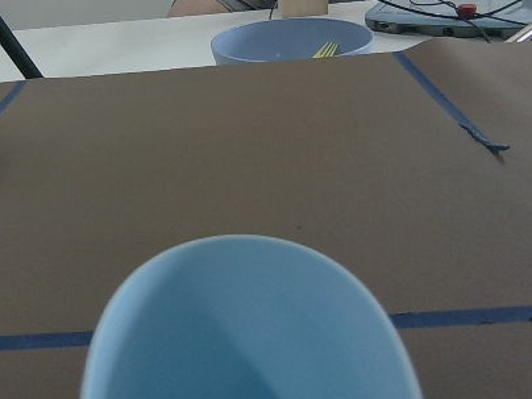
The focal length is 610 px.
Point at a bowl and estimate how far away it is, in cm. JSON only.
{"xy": [296, 37], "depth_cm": 82.9}
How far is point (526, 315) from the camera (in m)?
0.279
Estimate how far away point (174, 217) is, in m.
0.383
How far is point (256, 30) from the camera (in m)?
0.827
